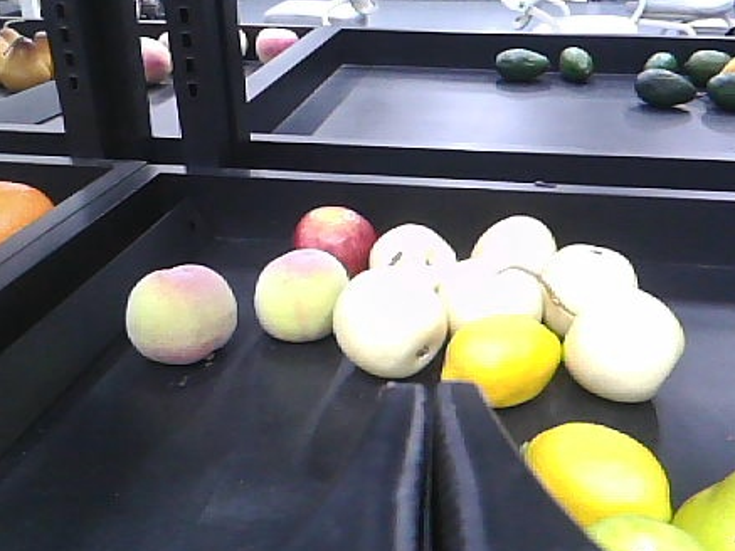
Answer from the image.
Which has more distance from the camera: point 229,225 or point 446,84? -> Looks like point 446,84.
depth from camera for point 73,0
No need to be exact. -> Approximately 85 cm.
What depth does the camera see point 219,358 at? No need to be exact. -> Around 67 cm.
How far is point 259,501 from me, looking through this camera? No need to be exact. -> Roughly 53 cm.
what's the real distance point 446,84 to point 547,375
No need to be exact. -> Looks like 95 cm.
